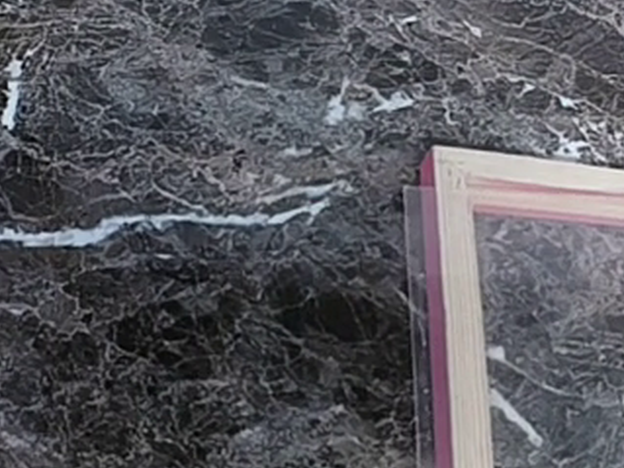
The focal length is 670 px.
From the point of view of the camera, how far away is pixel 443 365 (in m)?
0.248

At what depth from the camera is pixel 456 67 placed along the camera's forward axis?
32.4 cm

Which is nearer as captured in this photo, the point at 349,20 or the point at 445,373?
the point at 445,373

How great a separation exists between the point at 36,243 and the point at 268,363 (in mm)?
104

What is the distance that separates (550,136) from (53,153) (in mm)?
233

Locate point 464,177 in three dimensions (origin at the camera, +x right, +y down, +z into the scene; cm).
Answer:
(6.3, -2.3, 27.1)

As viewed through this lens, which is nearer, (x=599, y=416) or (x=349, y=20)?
(x=599, y=416)

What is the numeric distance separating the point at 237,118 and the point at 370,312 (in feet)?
0.338

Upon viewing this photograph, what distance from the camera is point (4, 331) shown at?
0.777 feet

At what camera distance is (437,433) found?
24.1 centimetres

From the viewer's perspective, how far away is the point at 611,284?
11.21 inches

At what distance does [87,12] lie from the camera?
1.001 ft

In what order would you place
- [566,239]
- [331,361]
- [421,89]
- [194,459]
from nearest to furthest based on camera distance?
[194,459] < [331,361] < [566,239] < [421,89]

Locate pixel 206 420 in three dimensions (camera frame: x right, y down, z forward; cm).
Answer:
(-3.9, 6.7, 23.5)

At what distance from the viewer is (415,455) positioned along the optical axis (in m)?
0.240

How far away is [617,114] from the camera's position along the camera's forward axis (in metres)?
0.329

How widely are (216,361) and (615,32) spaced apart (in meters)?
0.294

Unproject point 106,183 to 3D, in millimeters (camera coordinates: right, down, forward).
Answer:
(-85, -21, 269)

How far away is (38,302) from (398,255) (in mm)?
145

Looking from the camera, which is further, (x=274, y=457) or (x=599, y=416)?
(x=599, y=416)

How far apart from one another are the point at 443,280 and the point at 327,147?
0.079 m

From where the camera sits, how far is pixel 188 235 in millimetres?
265

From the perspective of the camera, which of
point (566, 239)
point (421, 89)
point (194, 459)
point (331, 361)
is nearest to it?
point (194, 459)
